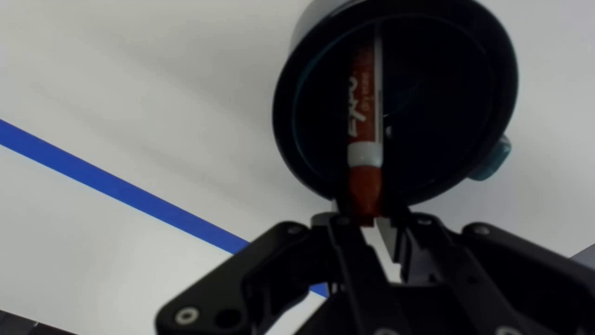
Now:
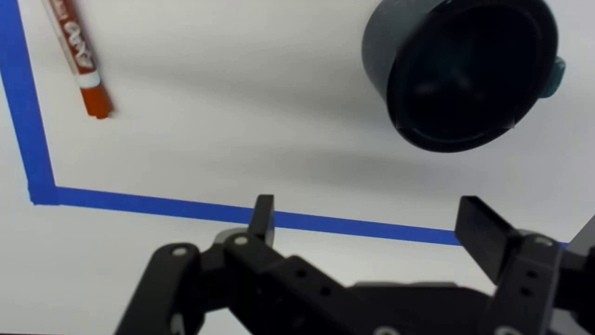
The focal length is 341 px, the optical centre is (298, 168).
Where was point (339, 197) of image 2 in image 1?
[200, 190]
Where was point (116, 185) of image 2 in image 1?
out of view
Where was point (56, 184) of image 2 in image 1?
out of view
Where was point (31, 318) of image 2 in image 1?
out of view
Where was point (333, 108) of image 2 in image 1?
[223, 69]
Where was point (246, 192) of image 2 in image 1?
[76, 135]
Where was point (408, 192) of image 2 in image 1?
[287, 216]
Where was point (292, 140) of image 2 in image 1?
[157, 89]
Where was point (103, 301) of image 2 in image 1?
out of view
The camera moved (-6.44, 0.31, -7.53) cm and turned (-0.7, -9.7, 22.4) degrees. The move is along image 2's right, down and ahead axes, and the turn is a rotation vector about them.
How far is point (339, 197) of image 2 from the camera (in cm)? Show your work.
In image 1: (200, 190)
Lens distortion: small
Corrected for the turn = (200, 190) rotated by (0.7, 9.7, -22.4) degrees = (273, 209)
Shift in x = 273 - 339 = -66 px
Pixels from centre = 273 - 298 = -25 px
Depth = (focal length * move right - pixels from centre * move ahead) / shift = (341 * (-6.44) - (-25) * (-7.53)) / (-66) = (-2196.04 - 188.25) / (-66) = -2384.29 / (-66) = 36.1 cm
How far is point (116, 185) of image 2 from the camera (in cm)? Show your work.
In image 1: out of view, so can't triangulate
Estimated depth ~ 33.5 cm
